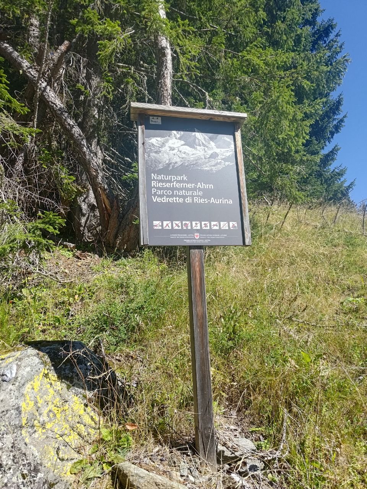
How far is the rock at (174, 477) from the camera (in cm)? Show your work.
Endpoints: (167, 474), (183, 479)
Physical span ≈ 11.6 cm
Span in pixels = √((183 − 167)² + (479 − 474)²) = 17 px
Focal length ≈ 310 px
Depth = focal length × physical span / span in pixels = 310 × 11.6 / 17 = 211.5 cm
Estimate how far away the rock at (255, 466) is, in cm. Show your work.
Endpoints: (246, 466), (264, 466)
Physical span ≈ 13.0 cm
Span in pixels = 264 − 246 = 18 px
Depth = focal length × physical span / span in pixels = 310 × 13.0 / 18 = 223.9 cm
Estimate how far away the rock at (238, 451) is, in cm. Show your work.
Endpoints: (217, 459), (253, 443)
Physical span ≈ 31.2 cm
Span in pixels = √((253 − 217)² + (459 − 443)²) = 39 px
Depth = focal length × physical span / span in pixels = 310 × 31.2 / 39 = 248.0 cm
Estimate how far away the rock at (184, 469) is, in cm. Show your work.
Endpoints: (182, 460), (181, 475)
Physical span ≈ 11.1 cm
Span in pixels = √((182 − 181)² + (475 − 460)²) = 15 px
Depth = focal length × physical span / span in pixels = 310 × 11.1 / 15 = 229.4 cm
